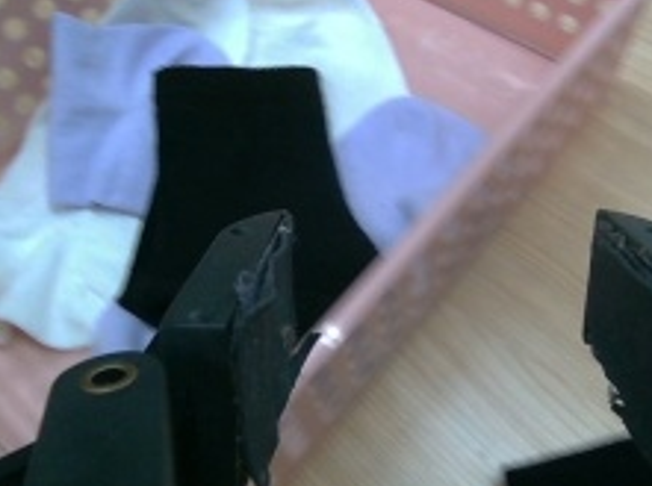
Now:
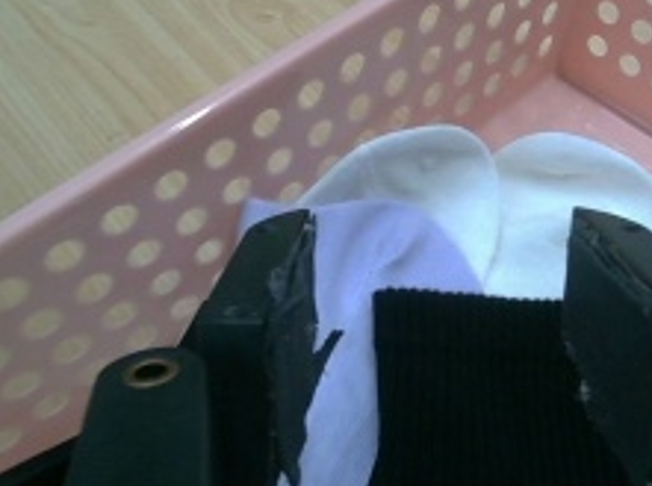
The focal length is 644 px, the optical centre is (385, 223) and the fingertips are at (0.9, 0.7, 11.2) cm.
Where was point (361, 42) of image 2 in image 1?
out of view
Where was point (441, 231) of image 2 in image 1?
[210, 43]
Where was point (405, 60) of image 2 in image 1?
out of view
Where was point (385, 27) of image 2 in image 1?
out of view
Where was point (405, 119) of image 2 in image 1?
out of view
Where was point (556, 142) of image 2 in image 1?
out of view
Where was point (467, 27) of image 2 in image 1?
out of view
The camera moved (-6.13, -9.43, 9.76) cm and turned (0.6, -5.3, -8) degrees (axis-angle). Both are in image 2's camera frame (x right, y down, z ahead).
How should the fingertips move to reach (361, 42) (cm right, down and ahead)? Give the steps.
Match in image 1: out of view, so can't triangulate
Estimated depth ≈ 17.9 cm
Right of the camera = (x − centre x) × depth / focal length = (361 − 385) × 17.9 / 644 = -0.7 cm
Down from the camera = (y − centre y) × depth / focal length = (42 − 223) × 17.9 / 644 = -5.0 cm
From the fingertips = (right, down, depth) − fingertips = (-0.7, -5.0, 17.9) − (0.9, 0.7, 11.2) = (-1.6, -5.7, 6.7) cm
Between the fingers? no
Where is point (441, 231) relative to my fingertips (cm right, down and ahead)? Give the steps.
Match in image 1: (210, 43)
Lens distortion: small
Corrected for the turn = (210, 43) rotated by (-0.6, 5.3, 8) degrees = (298, 36)
Disparity in y = 36 − 231 = -195 px
Pixels from centre = 36 − 223 = -187 px
Depth = (focal length × move down − pixels from centre × move ahead) / disparity = (644 × (-9.43) − (-187) × 9.76) / (-195) = (-6072.92 − (-1825.12)) / (-195) = -4247.8 / (-195) = 21.8 cm
Right of the camera = (x − centre x) × depth / focal length = (441 − 385) × 21.8 / 644 = 1.9 cm
Down from the camera = (y − centre y) × depth / focal length = (231 − 223) × 21.8 / 644 = 0.3 cm
From the fingertips = (right, down, depth) − fingertips = (1.9, 0.3, 21.8) − (0.9, 0.7, 11.2) = (1.0, -0.4, 10.6) cm
Between the fingers? no
